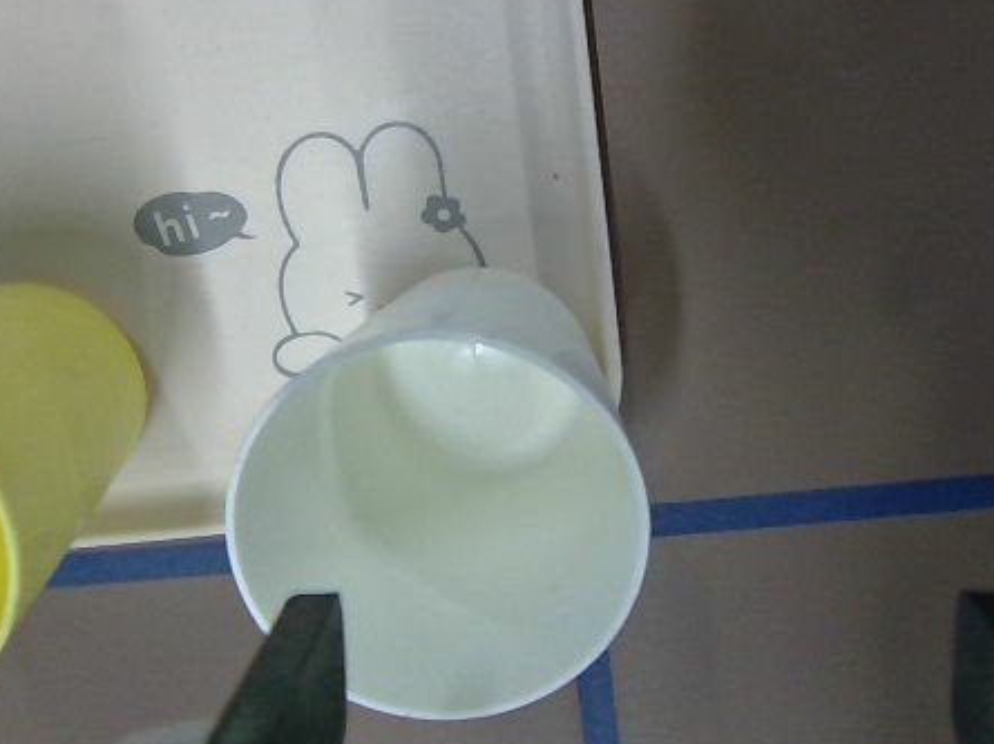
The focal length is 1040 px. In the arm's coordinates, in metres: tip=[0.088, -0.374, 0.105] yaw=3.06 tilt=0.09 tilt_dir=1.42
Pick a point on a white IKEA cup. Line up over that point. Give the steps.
White IKEA cup: pixel (443, 477)
Spot straight below the gripper: (649, 530)
Gap right in the picture ≈ -0.049 m
Gap up in the picture ≈ -0.023 m (measured in the arm's xy plane; from this camera angle, the point appears above the landing spot)
Picture right, in the arm's axes = (cos(yaw), sin(yaw)) = (cos(3.06), sin(3.06)) = (-0.997, 0.082)
Picture up, in the arm's axes = (-sin(yaw), cos(yaw)) = (-0.082, -0.997)
Move = gap right · picture right + gap up · picture up = -0.049 · (-0.997, 0.082) + (-0.023) · (-0.082, -0.997) = (0.051, 0.019) m
New position = tip + move = (0.088, -0.374) + (0.051, 0.019) = (0.139, -0.355) m
Length of the move = √(0.051² + 0.019²) = 0.054 m
Lined up to begin with (within 0.02 m)? 0.054 ≥ 0.02, so no
